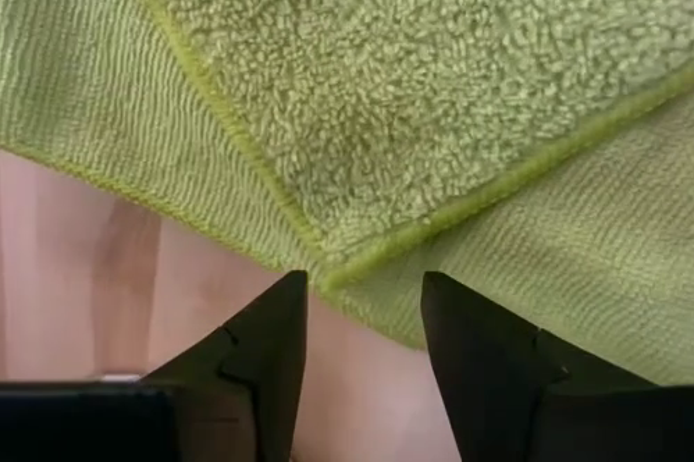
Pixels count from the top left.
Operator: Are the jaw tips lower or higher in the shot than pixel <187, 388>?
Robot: In the shot, the jaw tips appear higher than pixel <187, 388>.
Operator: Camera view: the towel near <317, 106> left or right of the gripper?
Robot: Going by the photo, left.
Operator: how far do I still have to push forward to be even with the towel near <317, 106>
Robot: About 0.011 meters, forward only.
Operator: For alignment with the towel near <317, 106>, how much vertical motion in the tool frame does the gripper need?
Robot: You need 0.043 meters up.
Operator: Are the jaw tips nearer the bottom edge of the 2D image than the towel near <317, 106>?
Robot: Yes.
